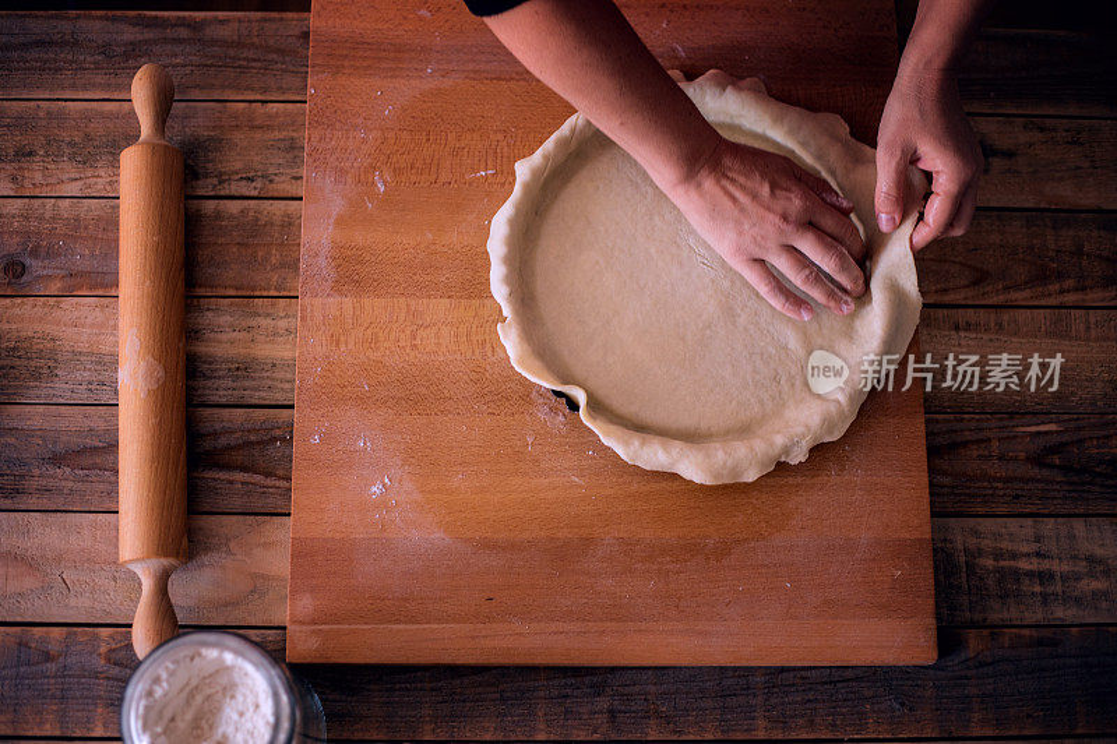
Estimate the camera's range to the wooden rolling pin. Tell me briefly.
Roughly 30.4 inches from the viewpoint.
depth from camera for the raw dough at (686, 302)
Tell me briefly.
Roughly 29.8 inches.
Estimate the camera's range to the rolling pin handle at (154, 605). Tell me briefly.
I'd estimate 29.7 inches.
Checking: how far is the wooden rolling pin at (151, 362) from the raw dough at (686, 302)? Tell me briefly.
I get 16.0 inches.
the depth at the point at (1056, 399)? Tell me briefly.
The depth is 34.2 inches.
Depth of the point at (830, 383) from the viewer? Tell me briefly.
I'd say 29.4 inches.
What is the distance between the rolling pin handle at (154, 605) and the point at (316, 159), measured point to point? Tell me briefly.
Roughly 14.1 inches in a straight line.
